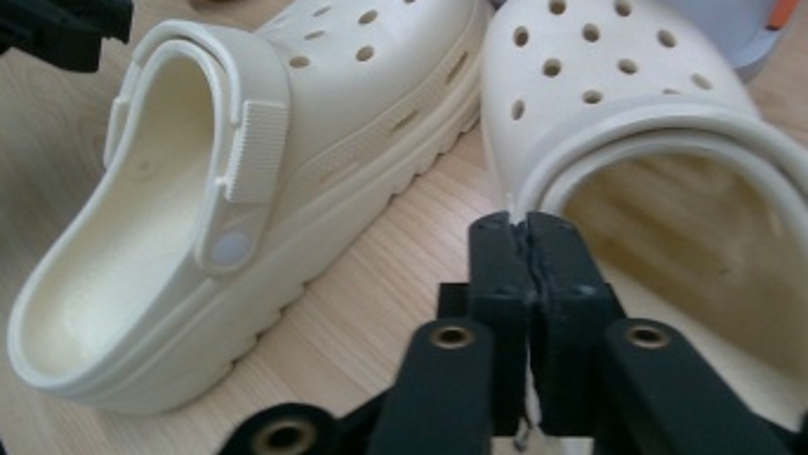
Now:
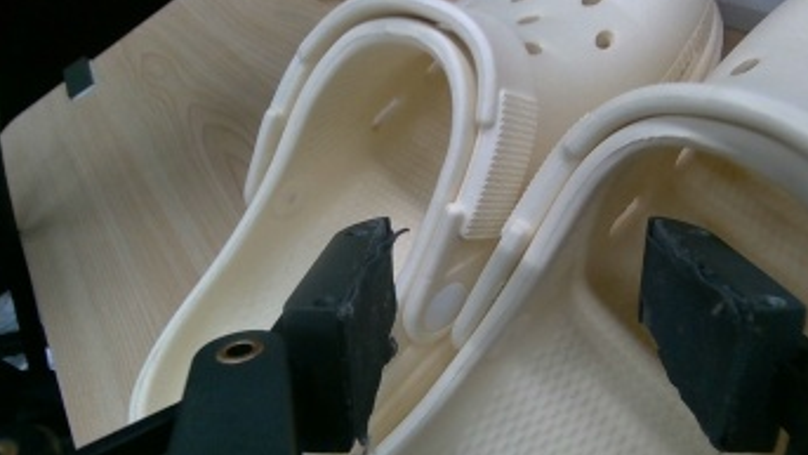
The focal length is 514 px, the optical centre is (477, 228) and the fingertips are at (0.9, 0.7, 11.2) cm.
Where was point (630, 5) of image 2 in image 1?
[392, 26]
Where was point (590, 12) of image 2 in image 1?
[361, 30]
